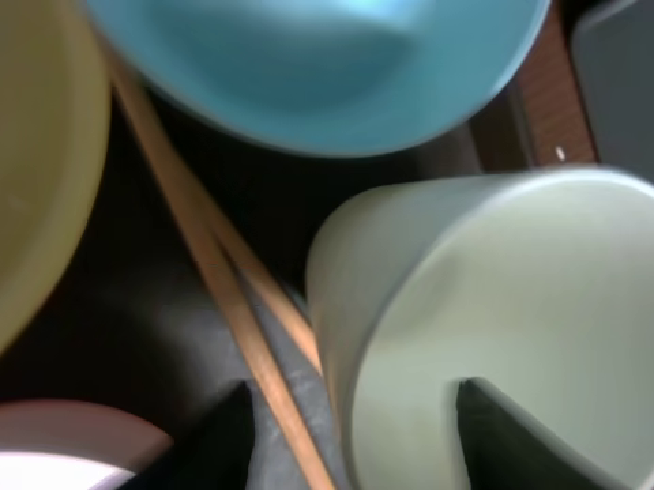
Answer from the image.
Give the 3D distance separating the surface at (544, 125) and the surface at (649, 198). Report lengths in cm. Roughly is fine. Leave out the unit.
Answer: 10
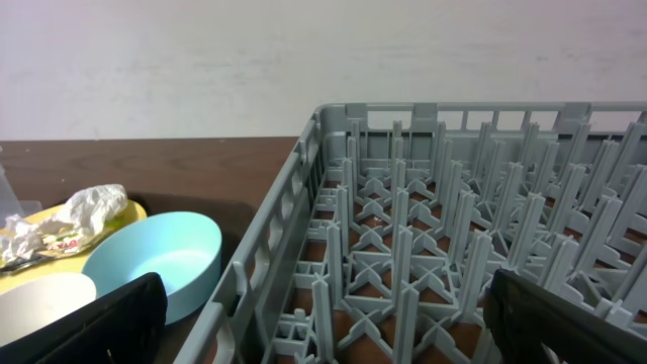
Give the 3D distance separating the surface at (227, 270) and the surface at (251, 96). Report lengths in cm. Roughly is fine. Leave out the unit.
Answer: 44
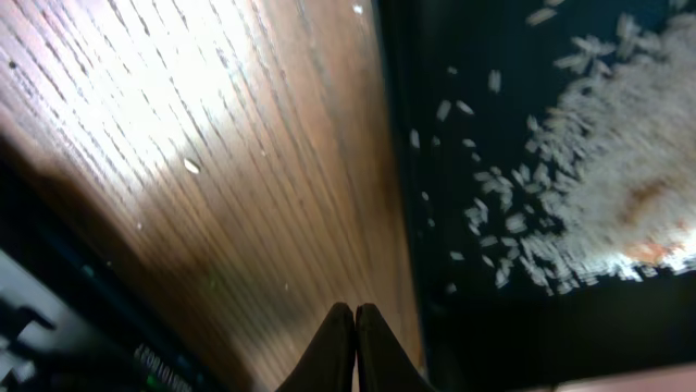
Give the 3D distance separating the surface at (661, 135) and the surface at (611, 81). Report lengths in cm. Roughly is fine. Leave out the unit.
Answer: 3
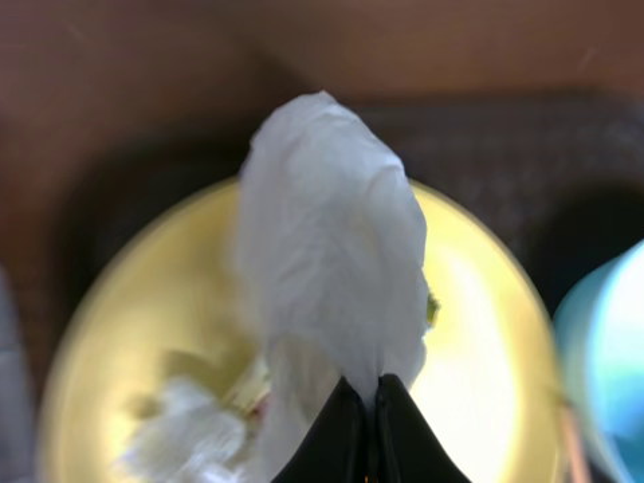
Give the 3D distance separating the surface at (157, 157) and the surface at (110, 385). Report lengths in cm. Roughly is fine. Leave out the unit.
Answer: 9
